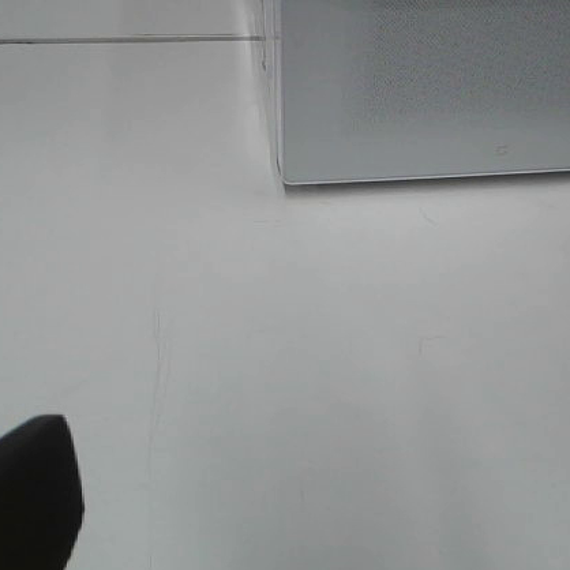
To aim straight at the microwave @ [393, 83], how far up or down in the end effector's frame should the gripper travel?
up by 0.038 meters

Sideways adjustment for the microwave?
right by 0.036 meters

